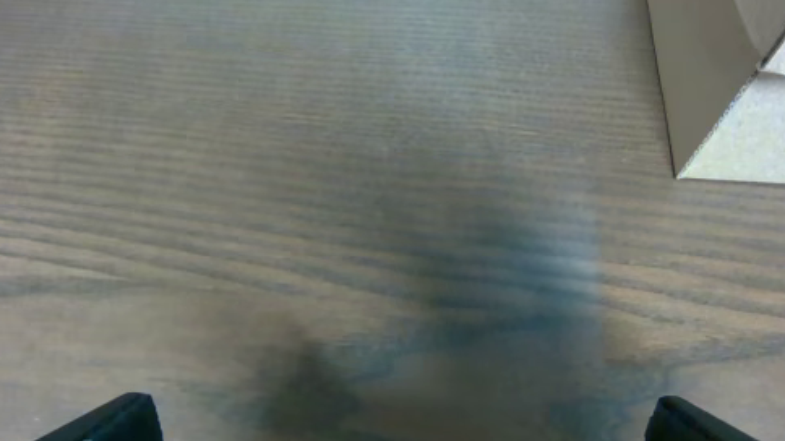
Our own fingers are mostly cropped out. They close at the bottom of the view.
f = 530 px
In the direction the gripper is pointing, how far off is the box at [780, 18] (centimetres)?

Still 8.0 cm.

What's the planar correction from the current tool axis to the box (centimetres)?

Move the gripper 10.3 cm right and 6.4 cm up.

